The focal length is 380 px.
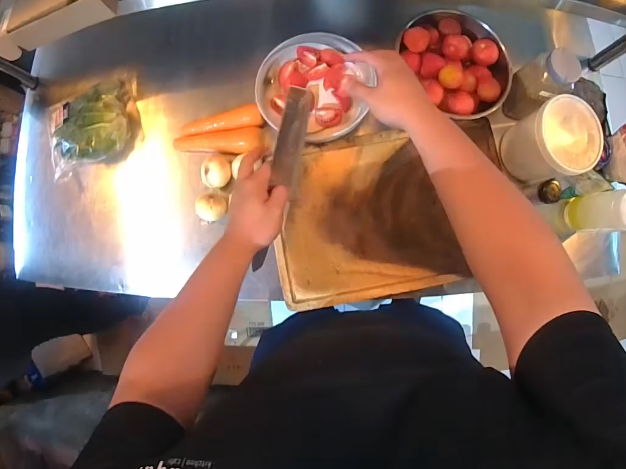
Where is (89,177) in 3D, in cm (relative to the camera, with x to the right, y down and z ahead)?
(-50.3, -11.5, 72.8)

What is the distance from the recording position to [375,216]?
67.5cm

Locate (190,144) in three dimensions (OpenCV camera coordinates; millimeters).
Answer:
(-245, -174, 702)

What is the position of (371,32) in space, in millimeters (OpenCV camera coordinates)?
(137, -482, 796)

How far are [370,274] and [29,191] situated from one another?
84.3 centimetres

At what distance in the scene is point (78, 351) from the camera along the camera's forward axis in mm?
1283

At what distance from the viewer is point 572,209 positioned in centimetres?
65.1

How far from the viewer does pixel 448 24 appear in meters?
0.608

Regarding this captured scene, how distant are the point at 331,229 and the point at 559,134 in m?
0.512

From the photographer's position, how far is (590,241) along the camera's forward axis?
26.09 inches

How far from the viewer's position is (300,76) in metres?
0.683

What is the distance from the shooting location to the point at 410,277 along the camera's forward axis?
681 millimetres

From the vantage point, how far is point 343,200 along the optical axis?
0.676 m

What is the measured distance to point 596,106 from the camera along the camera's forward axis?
2.084ft

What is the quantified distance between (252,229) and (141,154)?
5.240 feet

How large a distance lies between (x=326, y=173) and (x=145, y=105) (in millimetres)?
1501
